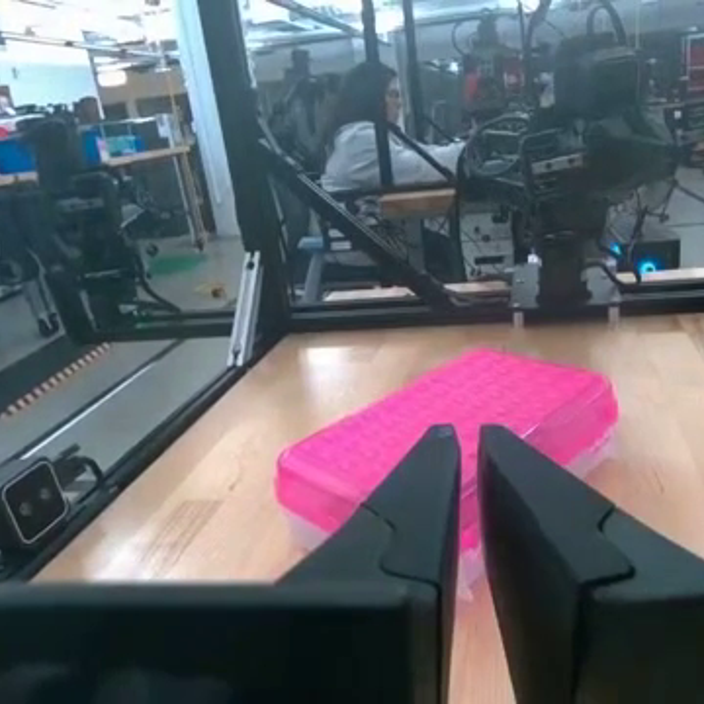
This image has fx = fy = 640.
Lining my fingers up with the box located at (546, 399) takes a sideways move of 7.4 cm to the right.
